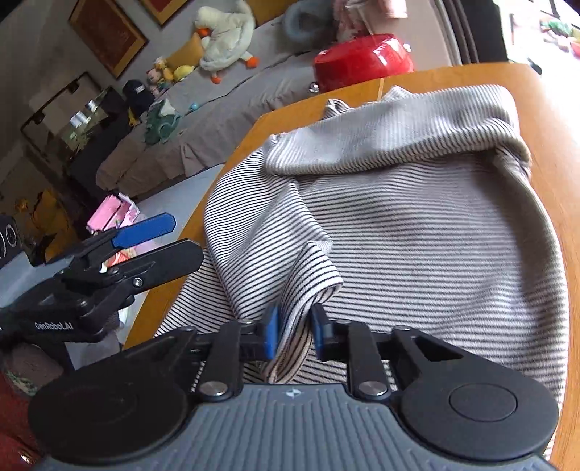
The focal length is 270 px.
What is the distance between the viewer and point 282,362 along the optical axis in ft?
0.422

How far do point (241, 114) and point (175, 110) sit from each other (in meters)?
1.193

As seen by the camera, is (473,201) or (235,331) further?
(473,201)

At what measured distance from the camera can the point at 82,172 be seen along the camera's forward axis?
72.40 inches

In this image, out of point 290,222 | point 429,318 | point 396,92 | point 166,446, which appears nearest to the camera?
point 166,446

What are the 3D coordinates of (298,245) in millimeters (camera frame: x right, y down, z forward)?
(4, 0, 203)

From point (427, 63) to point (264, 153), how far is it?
0.725 metres

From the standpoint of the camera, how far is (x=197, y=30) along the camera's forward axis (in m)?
1.398

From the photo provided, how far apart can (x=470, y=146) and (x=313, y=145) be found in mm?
165

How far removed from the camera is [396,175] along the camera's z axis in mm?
203

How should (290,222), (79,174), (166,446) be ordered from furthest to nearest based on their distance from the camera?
(79,174)
(290,222)
(166,446)

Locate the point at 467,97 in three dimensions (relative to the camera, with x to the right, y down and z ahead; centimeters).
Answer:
(16.8, -14.3, 19.1)

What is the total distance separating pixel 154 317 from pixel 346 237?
9.47 inches

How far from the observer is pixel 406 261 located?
0.548 ft

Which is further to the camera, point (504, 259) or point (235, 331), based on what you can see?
point (504, 259)

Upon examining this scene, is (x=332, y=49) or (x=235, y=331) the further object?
(x=332, y=49)

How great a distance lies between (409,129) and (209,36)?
1.960m

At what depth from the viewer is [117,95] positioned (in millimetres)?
2020

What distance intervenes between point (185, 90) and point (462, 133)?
209.5 centimetres

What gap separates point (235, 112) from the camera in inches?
42.50

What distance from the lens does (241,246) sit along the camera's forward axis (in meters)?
0.234

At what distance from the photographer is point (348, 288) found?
0.582 ft

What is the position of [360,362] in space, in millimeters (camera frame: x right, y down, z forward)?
(18, 32, 67)
